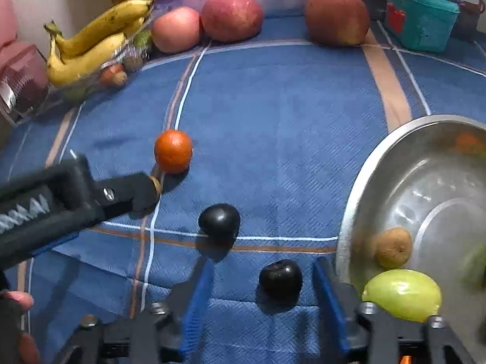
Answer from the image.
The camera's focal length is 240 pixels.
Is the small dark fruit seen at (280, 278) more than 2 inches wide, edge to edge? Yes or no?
No
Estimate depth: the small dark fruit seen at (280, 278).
13.5 centimetres
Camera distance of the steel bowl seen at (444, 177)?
15.5 centimetres
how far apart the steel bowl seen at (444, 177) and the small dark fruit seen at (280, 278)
15.3 centimetres
